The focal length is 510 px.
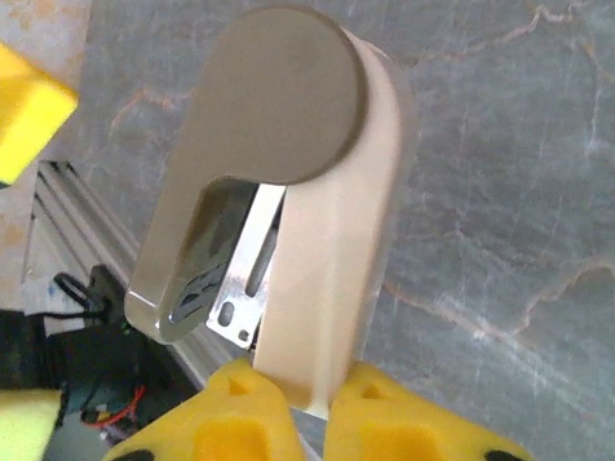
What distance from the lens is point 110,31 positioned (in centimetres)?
45.7

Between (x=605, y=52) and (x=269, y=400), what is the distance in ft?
0.541

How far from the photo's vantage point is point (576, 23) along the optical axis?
173mm

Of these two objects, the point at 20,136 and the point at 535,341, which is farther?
the point at 535,341

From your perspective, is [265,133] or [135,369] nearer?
[265,133]

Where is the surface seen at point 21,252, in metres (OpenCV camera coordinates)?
(-0.364, 0.028, 0.648)

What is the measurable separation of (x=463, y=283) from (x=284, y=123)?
162mm

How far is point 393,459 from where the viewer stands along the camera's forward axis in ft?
0.241

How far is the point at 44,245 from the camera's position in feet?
1.966

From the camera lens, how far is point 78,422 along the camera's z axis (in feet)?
1.746

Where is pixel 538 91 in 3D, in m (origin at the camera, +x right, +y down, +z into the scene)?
(0.087, -0.052, 0.185)

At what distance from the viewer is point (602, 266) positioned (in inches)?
6.78

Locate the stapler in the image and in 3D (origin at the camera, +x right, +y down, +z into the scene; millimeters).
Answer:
[301,190], at (-1, -6, 73)

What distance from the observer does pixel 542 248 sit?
18.7cm

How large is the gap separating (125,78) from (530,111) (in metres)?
0.359

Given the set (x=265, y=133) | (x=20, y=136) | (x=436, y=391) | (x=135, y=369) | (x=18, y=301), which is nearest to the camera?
(x=265, y=133)

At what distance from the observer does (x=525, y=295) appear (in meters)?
0.193

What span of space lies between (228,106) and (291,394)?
4.7 cm
